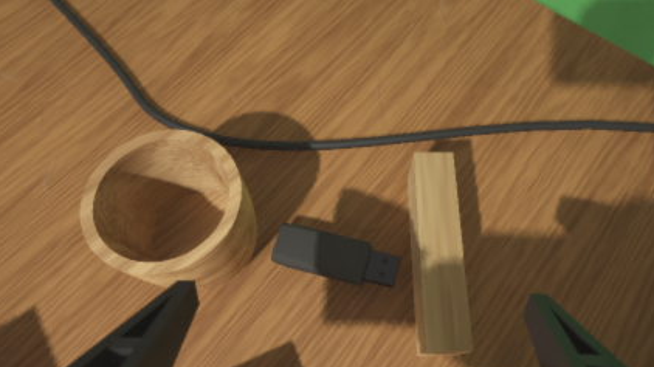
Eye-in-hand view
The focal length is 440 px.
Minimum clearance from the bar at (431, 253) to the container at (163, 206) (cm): 6
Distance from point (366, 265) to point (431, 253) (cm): 3
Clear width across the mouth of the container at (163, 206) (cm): 4
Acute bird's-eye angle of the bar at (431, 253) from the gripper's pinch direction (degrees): 87
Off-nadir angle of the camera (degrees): 26
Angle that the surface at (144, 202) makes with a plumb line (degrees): 6
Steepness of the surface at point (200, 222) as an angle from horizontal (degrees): 0
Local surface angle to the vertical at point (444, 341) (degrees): 90
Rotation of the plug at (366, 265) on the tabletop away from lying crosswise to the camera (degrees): 16
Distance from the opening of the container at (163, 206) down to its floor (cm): 4
